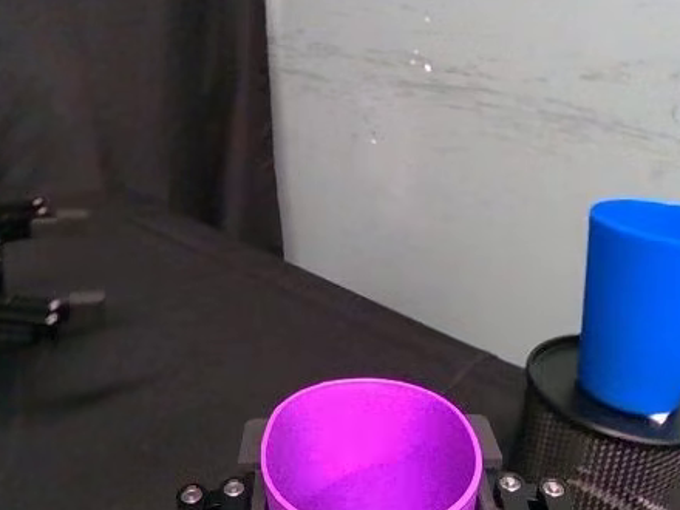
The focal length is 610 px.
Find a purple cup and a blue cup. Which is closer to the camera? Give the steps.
Purple cup: at (370, 458), depth: about 16.9 cm
Blue cup: at (665, 263), depth: about 23.1 cm
Depths: 16.9 < 23.1
Closer to the camera: purple cup
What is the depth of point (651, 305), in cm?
24.0
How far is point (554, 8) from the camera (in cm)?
65.3
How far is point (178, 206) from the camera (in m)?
0.916
